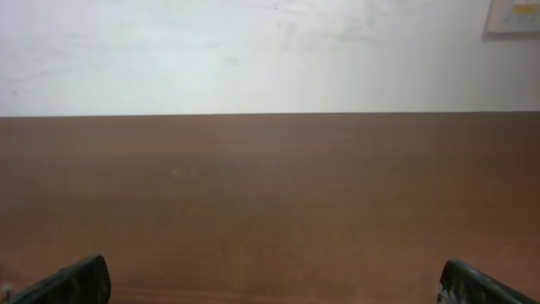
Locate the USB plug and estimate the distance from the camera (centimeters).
not visible
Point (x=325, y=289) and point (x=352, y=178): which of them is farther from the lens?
point (x=352, y=178)
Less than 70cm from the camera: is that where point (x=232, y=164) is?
yes
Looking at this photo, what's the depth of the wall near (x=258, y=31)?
56.0cm
